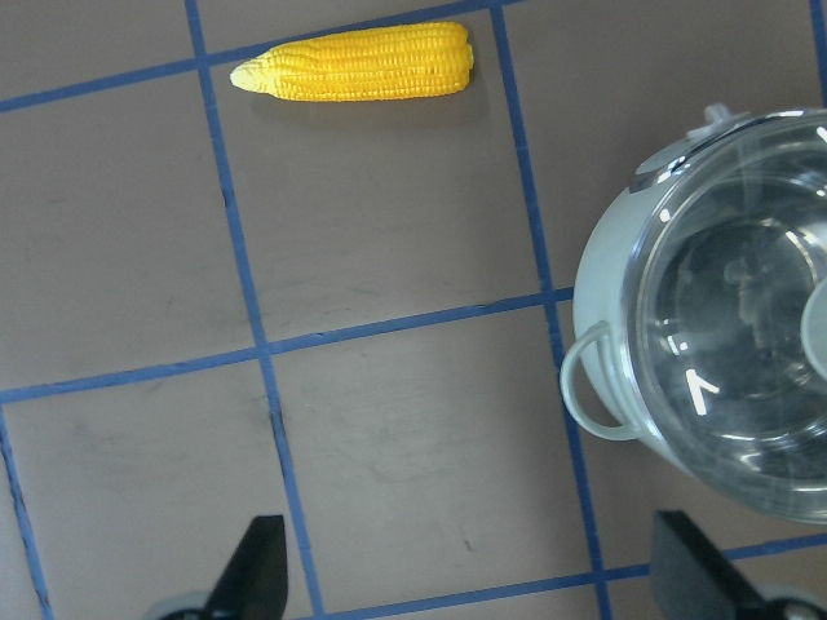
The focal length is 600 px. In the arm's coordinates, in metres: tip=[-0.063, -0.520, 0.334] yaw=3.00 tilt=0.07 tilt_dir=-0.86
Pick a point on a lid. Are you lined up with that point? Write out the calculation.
Lid: at (725, 289)
Where the gripper would land: (454, 358)
Offset right in the image ≈ 0.198 m
Offset up in the image ≈ 0.056 m
Image right, in the arm's axes = (cos(yaw), sin(yaw)) = (cos(3.00), sin(3.00)) = (-0.990, 0.141)
Image up, in the arm's axes = (-sin(yaw), cos(yaw)) = (-0.141, -0.990)
Move = offset right × image right + offset up × image up = 0.198 × (-0.990, 0.141) + 0.056 × (-0.141, -0.990) = (-0.204, -0.028) m
Goal = tip + move = (-0.063, -0.520) + (-0.204, -0.028) = (-0.267, -0.548) m
Length of the move = √((-0.204)² + (-0.028)²) = 0.206 m
Lined up (within 0.02 m)? 0.206 ≥ 0.02, so no
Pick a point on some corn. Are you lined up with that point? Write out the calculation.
Corn: at (418, 58)
Where the gripper would land: (454, 358)
Offset right in the image ≈ -0.026 m
Offset up in the image ≈ 0.228 m
Image right, in the arm's axes = (cos(yaw), sin(yaw)) = (cos(3.00), sin(3.00)) = (-0.990, 0.141)
Image up, in the arm's axes = (-sin(yaw), cos(yaw)) = (-0.141, -0.990)
Move = offset right × image right + offset up × image up = -0.026 × (-0.990, 0.141) + 0.228 × (-0.141, -0.990) = (-0.006, -0.229) m
Goal = tip + move = (-0.063, -0.520) + (-0.006, -0.229) = (-0.069, -0.749) m
Length of the move = √((-0.006)² + (-0.229)²) = 0.229 m
Lined up (within 0.02 m)? 0.229 ≥ 0.02, so no
